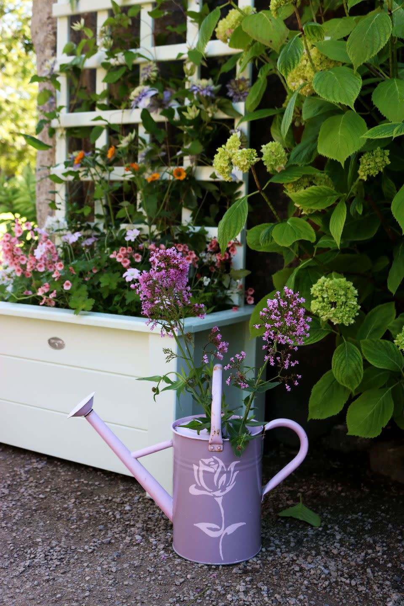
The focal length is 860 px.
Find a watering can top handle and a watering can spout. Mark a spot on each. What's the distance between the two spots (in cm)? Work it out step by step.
Watering can top handle: at (216, 411), depth ≈ 153.7 cm
Watering can spout: at (126, 455), depth ≈ 166.2 cm
Offset in the image plane ≈ 19.9 cm
Depth offset = 166.2 − 153.7 = 12.5 cm
Distance = √(offset in the image plane² + depth offset²) = √(19.9² + 12.5²) = 23.5 cm
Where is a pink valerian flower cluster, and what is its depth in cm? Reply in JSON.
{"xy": [285, 332], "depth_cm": 153.6}
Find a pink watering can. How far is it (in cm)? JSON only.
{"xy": [207, 484], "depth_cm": 160.1}
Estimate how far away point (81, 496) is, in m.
1.922
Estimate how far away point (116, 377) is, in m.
1.969
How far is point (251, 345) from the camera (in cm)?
213.9
